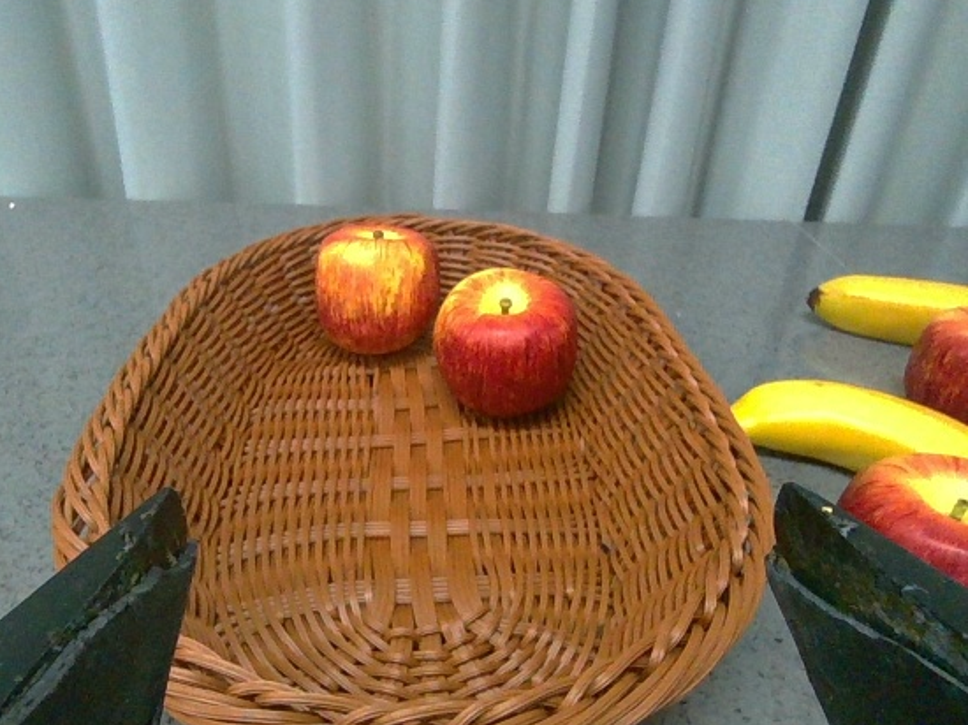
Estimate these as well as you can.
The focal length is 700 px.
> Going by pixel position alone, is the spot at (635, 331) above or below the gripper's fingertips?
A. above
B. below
A.
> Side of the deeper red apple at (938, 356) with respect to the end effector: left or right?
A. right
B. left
A.
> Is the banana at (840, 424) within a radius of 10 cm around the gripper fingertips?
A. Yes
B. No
B.
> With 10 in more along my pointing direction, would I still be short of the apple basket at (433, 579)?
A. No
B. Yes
A.
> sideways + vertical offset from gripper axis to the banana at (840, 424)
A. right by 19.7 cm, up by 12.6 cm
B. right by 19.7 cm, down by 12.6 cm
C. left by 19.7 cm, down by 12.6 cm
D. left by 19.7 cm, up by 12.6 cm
B.
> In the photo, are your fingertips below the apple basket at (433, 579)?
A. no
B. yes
A.
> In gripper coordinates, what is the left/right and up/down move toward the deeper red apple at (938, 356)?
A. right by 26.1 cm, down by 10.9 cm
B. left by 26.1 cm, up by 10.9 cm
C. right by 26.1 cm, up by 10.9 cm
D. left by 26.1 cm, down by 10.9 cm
A.
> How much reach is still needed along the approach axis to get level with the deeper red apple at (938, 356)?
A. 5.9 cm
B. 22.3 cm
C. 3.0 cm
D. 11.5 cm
B.
